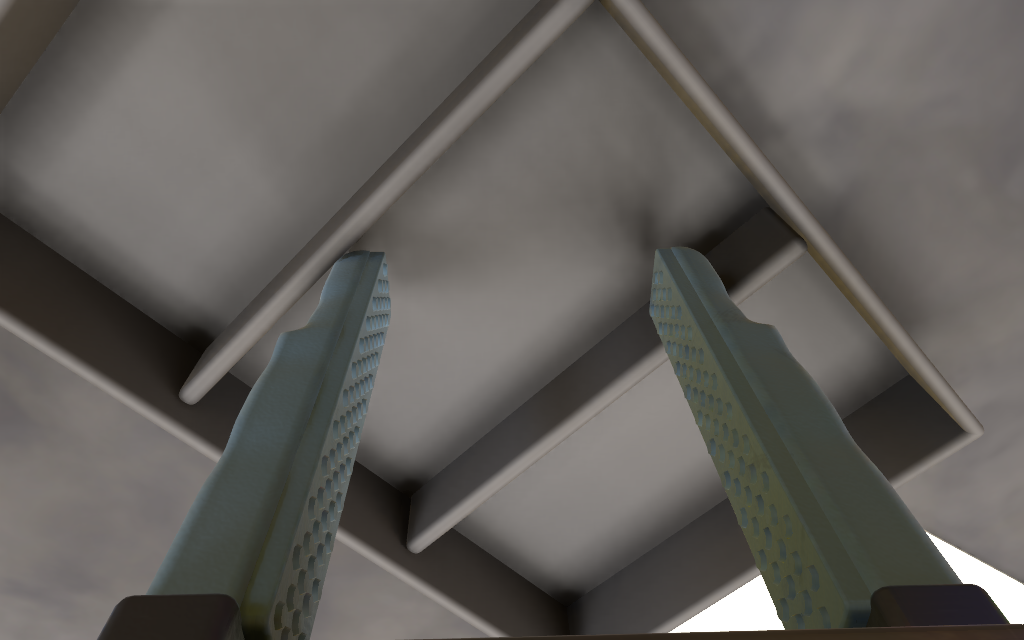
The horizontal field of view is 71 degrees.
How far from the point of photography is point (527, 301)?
0.188 meters

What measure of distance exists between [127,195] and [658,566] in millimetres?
183

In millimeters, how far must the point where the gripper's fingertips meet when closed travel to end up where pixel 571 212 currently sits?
23

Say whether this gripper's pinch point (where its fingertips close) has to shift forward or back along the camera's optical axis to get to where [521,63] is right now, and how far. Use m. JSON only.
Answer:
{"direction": "back", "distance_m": 0.029}

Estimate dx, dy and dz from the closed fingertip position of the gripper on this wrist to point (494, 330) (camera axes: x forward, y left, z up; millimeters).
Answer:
(24, 7, -12)

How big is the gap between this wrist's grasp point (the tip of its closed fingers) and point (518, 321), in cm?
2.4

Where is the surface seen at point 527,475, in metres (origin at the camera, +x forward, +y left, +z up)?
(0.216, -0.005, -0.047)

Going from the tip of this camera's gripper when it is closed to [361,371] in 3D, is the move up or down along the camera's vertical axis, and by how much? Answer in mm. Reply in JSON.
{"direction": "down", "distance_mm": 18}

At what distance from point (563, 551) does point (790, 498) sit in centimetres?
15.1

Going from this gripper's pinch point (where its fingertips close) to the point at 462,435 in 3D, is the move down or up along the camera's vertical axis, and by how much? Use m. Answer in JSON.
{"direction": "down", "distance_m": 0.042}

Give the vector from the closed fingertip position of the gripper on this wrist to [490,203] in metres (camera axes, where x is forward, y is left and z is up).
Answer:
(0.006, 0.007, 0.019)

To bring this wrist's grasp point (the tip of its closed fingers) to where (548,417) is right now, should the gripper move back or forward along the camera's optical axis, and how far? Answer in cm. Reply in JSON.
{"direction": "forward", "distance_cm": 2.1}

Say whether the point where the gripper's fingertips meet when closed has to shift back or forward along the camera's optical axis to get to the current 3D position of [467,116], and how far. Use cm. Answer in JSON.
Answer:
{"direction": "back", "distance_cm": 2.4}

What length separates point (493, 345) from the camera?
0.636 feet

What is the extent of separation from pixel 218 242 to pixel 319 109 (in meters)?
0.043

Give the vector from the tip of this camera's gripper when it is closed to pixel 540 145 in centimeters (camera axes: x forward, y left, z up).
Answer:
(0.0, -0.5, 3.2)

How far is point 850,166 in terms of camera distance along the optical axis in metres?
0.181

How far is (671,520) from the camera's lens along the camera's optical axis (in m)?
0.228

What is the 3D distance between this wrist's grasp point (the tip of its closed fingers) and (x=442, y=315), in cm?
3.0

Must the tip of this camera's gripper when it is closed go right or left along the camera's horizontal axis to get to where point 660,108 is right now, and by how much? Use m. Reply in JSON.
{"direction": "right", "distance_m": 0.032}
